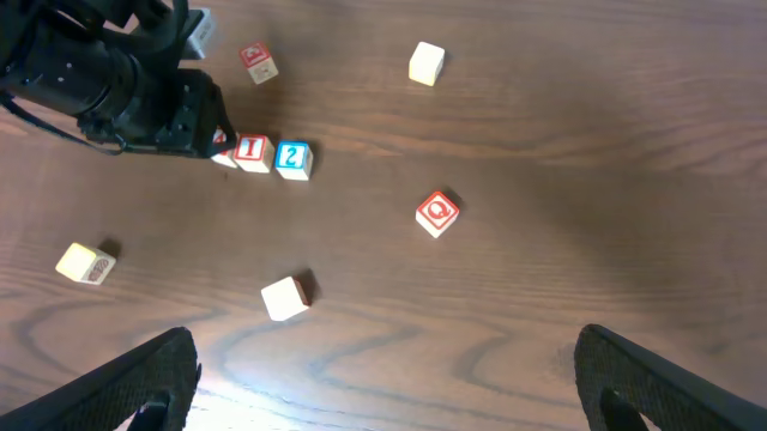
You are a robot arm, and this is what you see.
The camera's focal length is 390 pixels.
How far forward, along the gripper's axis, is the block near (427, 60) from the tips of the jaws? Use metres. 0.381 m
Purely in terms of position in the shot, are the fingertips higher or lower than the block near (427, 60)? lower
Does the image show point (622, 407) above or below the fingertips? below
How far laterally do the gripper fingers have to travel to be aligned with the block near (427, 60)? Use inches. 1.9 in right
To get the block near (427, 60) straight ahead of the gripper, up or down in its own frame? up
